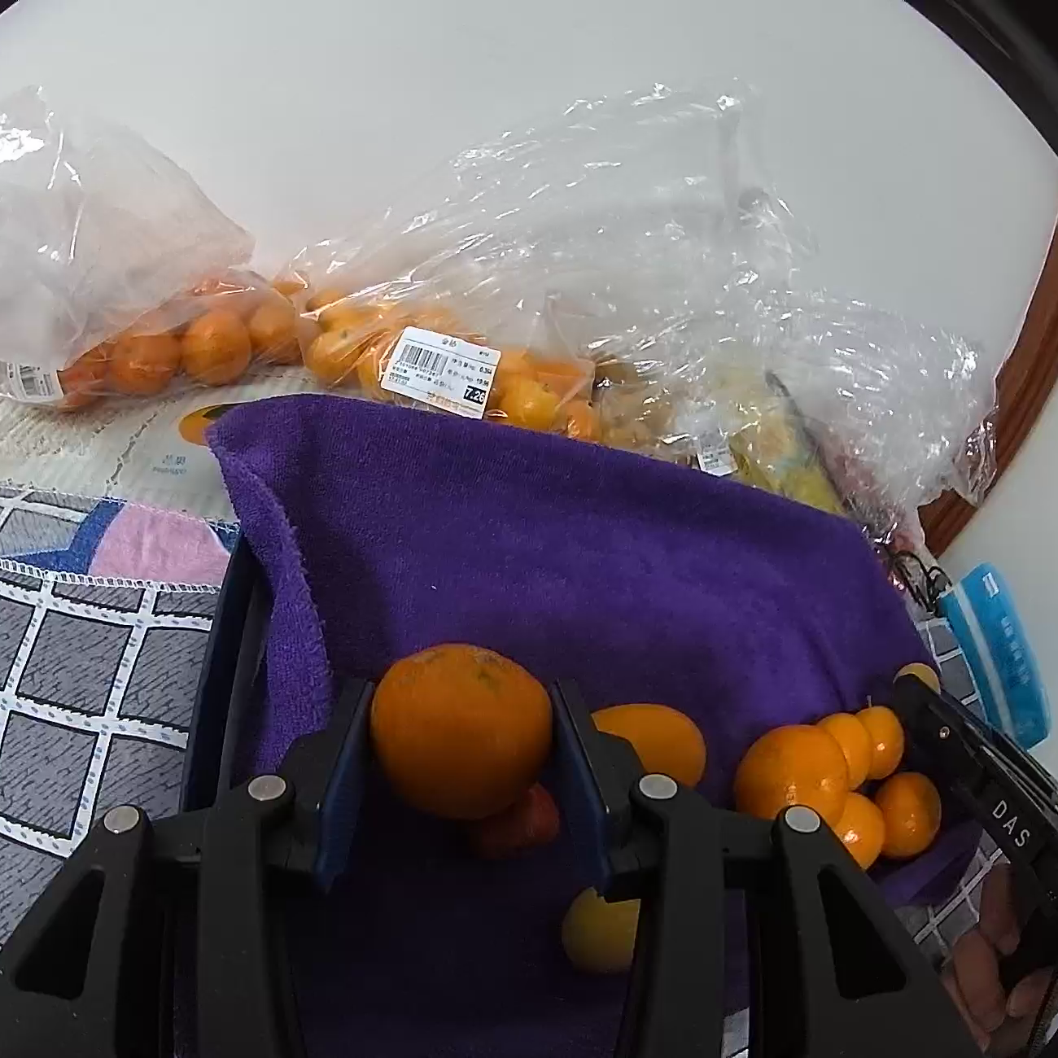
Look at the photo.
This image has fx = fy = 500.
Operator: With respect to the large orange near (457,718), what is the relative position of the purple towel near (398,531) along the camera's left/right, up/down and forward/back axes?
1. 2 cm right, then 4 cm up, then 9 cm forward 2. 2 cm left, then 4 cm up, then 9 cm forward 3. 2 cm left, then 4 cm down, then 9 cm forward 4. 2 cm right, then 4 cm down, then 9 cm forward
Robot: 2. 2 cm left, then 4 cm up, then 9 cm forward
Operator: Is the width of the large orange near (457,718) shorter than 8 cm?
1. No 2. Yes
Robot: 2. Yes
